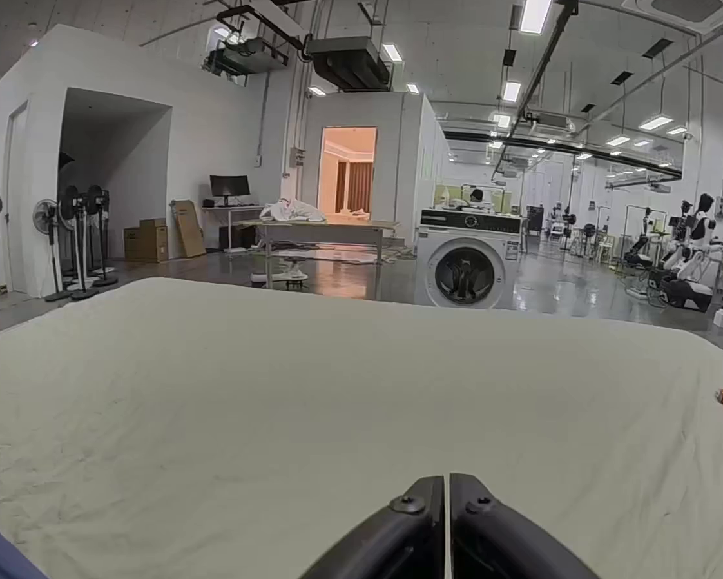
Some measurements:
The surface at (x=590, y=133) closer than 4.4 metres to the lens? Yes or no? no
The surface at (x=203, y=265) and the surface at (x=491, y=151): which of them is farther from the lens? surface at (x=491, y=151)
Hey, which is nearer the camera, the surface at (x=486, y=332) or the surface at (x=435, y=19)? surface at (x=486, y=332)
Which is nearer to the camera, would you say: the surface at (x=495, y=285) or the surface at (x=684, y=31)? surface at (x=495, y=285)
